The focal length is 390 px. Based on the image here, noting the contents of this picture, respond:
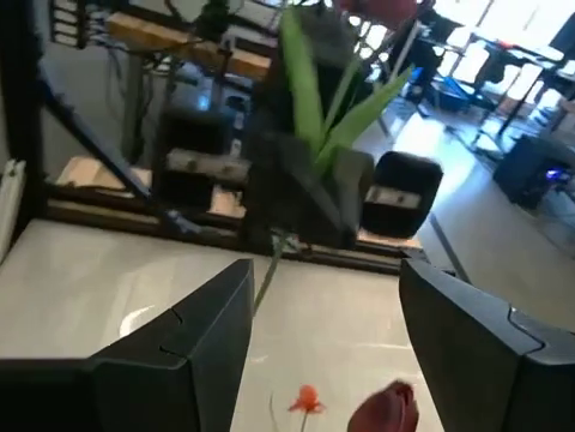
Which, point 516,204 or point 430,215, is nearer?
point 430,215

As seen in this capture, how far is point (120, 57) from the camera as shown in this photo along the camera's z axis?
152.3 cm

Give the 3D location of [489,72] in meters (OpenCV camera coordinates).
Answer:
(2.380, -1.687, 4.468)

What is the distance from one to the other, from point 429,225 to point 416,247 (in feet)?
6.142

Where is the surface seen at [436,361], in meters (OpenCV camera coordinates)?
(0.033, 0.032, 0.086)

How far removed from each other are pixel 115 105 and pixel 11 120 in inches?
72.59

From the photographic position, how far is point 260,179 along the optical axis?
21.9 cm

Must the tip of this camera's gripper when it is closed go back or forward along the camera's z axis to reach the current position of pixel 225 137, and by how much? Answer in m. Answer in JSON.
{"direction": "forward", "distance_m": 0.115}

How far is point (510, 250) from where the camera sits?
8.761 feet

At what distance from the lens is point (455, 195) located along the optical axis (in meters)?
3.071

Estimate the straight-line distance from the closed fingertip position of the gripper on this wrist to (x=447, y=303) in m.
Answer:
0.035

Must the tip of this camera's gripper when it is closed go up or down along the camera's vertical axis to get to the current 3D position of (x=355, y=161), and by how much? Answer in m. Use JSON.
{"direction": "up", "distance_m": 0.049}

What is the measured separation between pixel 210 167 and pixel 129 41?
4.757 feet

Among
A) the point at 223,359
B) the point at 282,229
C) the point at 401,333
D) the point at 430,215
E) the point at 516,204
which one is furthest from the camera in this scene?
the point at 516,204

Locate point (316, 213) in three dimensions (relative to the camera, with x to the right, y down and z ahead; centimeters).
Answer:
(1.4, -0.2, 19.1)

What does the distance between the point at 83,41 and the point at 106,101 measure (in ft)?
2.509

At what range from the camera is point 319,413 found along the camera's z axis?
52.4cm

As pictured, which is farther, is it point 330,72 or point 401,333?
point 401,333

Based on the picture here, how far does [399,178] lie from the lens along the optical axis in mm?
256

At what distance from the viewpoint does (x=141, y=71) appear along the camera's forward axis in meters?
1.553

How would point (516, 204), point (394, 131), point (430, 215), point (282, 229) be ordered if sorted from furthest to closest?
point (394, 131)
point (516, 204)
point (430, 215)
point (282, 229)

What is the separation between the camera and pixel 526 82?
13.424 ft

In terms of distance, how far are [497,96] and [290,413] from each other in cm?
503.6

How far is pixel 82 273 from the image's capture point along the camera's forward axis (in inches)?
22.81

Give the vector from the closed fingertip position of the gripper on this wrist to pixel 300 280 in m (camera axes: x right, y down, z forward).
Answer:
(0.009, 0.098, 0.595)

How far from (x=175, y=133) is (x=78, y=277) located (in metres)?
0.452

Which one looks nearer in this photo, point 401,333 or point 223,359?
point 223,359
